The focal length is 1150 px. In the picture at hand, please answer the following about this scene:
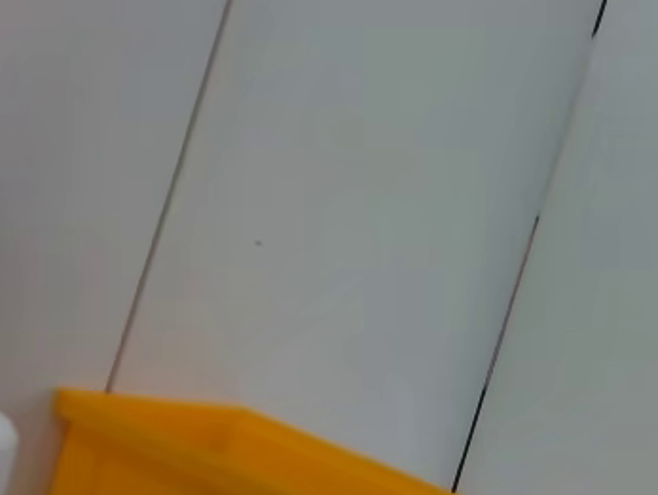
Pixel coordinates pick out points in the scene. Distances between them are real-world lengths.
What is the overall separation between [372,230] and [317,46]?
13.8 centimetres

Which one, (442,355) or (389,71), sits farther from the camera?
(442,355)

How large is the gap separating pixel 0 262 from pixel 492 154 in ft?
1.369

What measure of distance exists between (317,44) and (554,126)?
0.316 metres

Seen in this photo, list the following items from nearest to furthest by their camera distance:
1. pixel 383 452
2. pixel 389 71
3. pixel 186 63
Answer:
pixel 186 63 → pixel 389 71 → pixel 383 452

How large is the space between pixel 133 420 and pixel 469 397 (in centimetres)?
42.2

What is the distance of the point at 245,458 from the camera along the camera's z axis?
2.030ft

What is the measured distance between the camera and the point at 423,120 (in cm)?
72.5

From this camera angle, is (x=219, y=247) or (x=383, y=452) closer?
(x=219, y=247)

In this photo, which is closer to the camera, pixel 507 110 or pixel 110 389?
pixel 110 389

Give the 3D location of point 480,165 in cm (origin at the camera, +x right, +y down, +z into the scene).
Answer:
(10.6, -5.7, 80.1)

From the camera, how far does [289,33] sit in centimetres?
59.6

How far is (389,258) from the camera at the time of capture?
736 mm

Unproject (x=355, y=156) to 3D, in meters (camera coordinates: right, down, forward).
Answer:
(0.016, -0.053, 0.673)

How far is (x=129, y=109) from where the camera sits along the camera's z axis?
1.706 ft

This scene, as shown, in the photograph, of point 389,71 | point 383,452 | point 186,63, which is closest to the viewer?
point 186,63

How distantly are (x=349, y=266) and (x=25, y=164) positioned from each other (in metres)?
0.263

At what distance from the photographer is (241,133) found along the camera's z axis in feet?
1.922

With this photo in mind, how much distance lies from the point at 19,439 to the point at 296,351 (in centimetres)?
20.1

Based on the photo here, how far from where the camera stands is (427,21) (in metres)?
0.697

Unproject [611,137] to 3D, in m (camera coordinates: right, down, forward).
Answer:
(0.214, -0.084, 0.873)

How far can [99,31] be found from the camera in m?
0.496

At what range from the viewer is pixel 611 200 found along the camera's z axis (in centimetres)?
86.6
